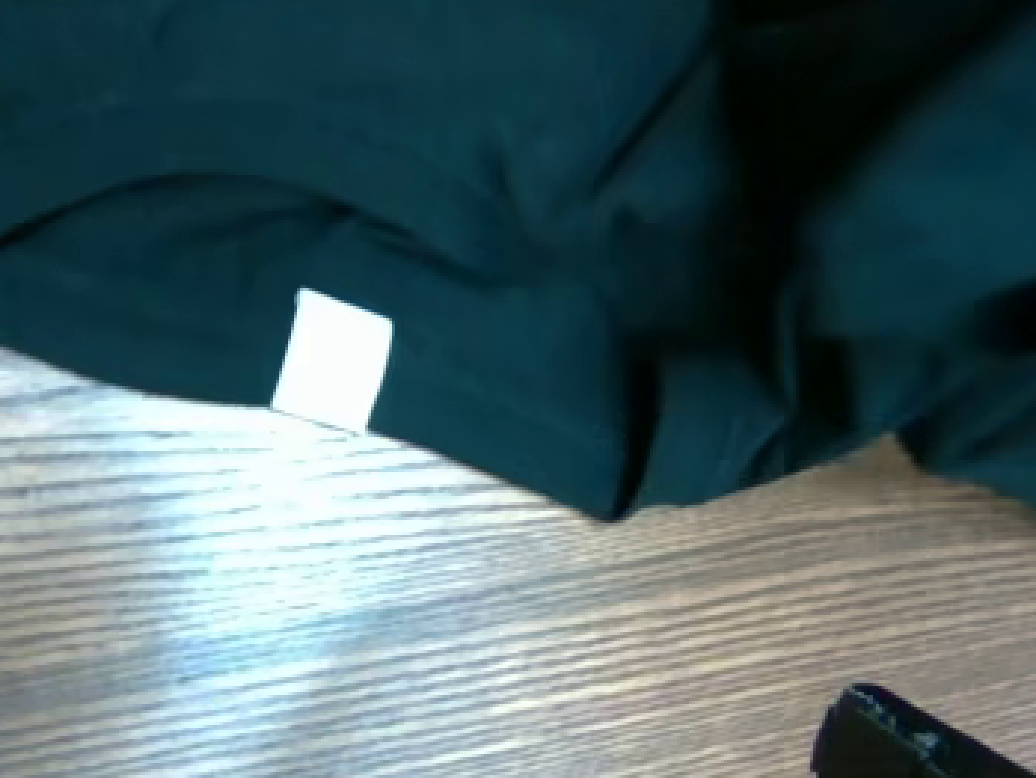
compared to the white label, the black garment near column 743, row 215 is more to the right in this shot.
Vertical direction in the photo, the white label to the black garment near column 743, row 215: up.
